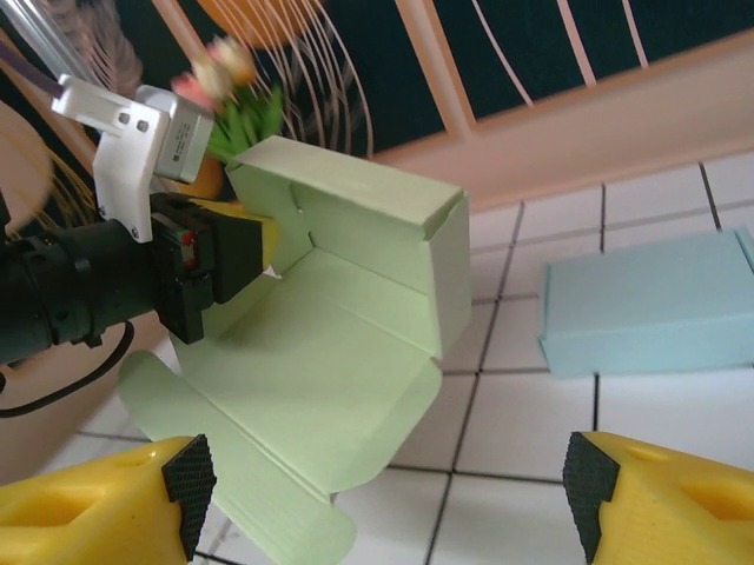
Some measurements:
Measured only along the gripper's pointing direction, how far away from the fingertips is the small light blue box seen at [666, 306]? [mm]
222 mm.
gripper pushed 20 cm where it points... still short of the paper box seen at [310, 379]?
Nope.
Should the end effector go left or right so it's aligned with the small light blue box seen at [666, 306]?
Right.
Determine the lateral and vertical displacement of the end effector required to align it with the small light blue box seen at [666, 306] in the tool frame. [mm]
Right 204 mm and down 87 mm.
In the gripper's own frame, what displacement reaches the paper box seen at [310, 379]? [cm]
Left 4 cm, down 11 cm and forward 17 cm.
